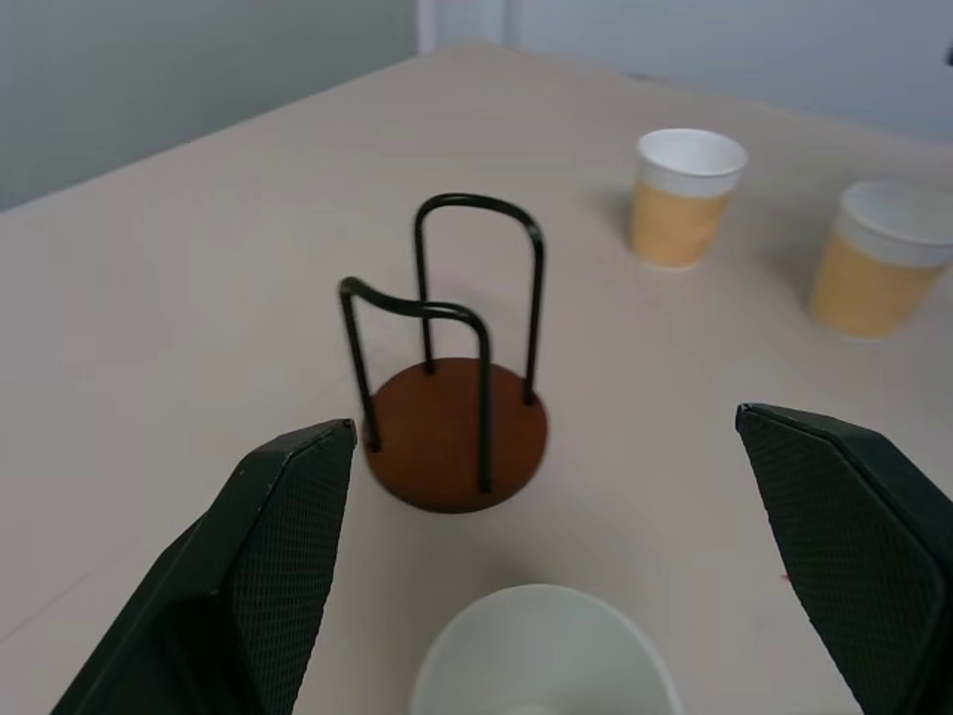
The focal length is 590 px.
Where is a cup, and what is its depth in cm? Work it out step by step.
Position in the image: (670, 224)
Edges: (683, 267), (694, 130)
Span in pixels = √((694 - 683)² + (267 - 130)²) = 137 px
Real span ≈ 10.0 cm
Distance from the camera = focal length · real span / span in pixels = 590 · 10.0 / 137 = 43.1 cm
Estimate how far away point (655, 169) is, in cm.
38.6
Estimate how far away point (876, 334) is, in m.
0.371
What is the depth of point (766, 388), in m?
0.347
